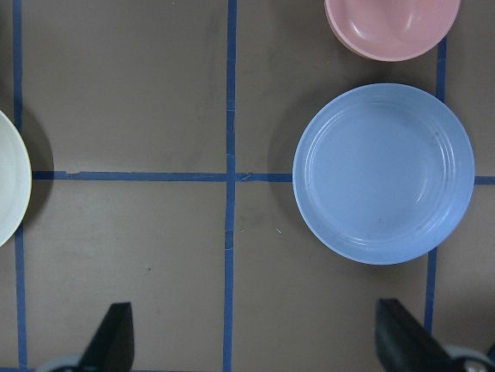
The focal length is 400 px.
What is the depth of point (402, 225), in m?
0.463
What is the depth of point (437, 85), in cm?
45.7
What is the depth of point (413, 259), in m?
0.470
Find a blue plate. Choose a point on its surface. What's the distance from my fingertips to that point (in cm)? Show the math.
Where the fingertips would meet: at (251, 309), depth: about 16.0 cm
Blue plate: at (383, 173), depth: about 46.1 cm
Ahead = object depth - fingertip depth = 46.1 - 16.0 = 30.1 cm
Right of the fingertips: about 17.5 cm
Down from the fingertips: about -4.9 cm
Total distance = sqrt(ahead^2 + right^2 + down^2) = sqrt(30.1^2 + 17.5^2 + (-4.9)^2) = 35.2 cm
